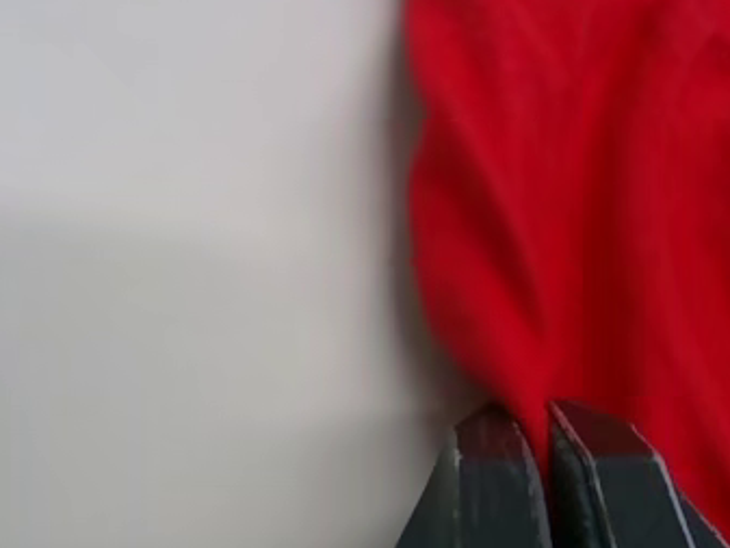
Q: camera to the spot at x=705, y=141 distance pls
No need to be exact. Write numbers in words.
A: One hundred forty-six millimetres
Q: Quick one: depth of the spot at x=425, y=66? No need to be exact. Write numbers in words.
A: One hundred twenty-seven millimetres
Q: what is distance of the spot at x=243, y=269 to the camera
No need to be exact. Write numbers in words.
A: One hundred eight millimetres
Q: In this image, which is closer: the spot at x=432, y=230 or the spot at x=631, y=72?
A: The spot at x=432, y=230
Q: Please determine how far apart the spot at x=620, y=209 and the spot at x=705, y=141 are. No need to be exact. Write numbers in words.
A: Thirty-seven millimetres
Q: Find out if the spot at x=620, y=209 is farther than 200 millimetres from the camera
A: No
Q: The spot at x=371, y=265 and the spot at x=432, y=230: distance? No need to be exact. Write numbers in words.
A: Thirteen millimetres
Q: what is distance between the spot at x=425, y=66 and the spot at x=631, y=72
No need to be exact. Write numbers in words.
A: Forty-two millimetres
